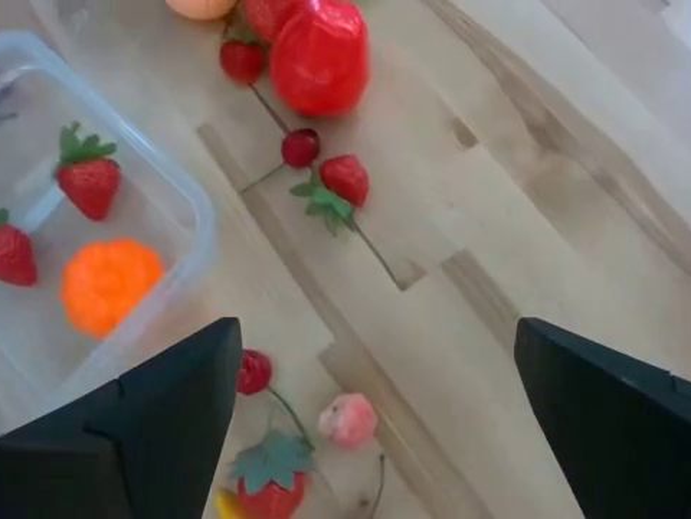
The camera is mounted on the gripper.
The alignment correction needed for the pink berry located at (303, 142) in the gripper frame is 3.6 centimetres left and 2.5 centimetres up.
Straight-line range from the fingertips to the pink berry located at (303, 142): 17.7 centimetres.
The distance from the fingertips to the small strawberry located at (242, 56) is 22.9 centimetres.
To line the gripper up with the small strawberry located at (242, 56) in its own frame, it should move 7.3 centimetres left and 7.0 centimetres up.
